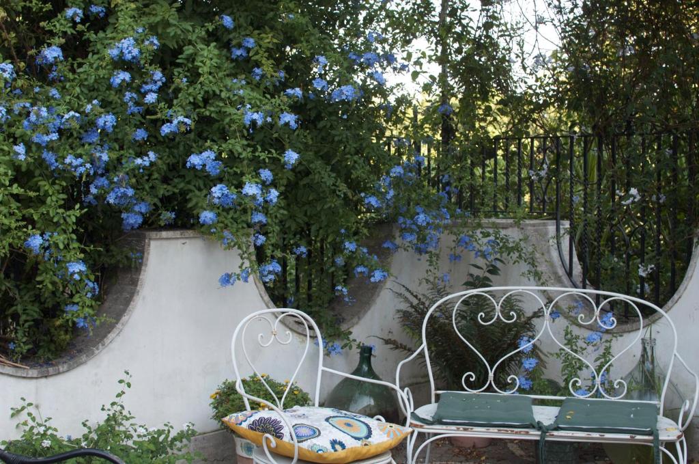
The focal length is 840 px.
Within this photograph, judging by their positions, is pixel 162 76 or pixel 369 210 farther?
pixel 369 210

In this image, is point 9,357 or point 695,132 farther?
point 695,132

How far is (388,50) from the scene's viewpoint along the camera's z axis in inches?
183

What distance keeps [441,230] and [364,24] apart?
4.02ft

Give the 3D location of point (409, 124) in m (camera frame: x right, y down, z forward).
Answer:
(0.34, -0.61, 4.81)

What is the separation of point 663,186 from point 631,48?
1.09m

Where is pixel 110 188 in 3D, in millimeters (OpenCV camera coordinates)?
(-1023, -184, 3609)

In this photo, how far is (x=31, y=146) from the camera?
340cm

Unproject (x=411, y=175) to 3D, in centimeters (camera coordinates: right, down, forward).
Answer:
(35, -32, 473)

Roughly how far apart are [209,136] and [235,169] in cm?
23

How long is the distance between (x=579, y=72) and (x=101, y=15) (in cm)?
297

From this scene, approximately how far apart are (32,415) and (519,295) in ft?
9.27

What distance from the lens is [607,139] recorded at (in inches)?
201

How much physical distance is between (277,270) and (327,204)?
1.51ft

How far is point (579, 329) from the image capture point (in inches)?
189

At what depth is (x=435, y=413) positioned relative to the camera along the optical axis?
3.64 metres

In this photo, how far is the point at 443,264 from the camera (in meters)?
5.12

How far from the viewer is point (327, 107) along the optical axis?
4.37 m

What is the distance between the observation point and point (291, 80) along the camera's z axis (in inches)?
174

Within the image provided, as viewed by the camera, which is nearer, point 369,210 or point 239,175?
point 239,175

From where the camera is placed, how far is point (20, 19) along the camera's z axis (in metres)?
3.68
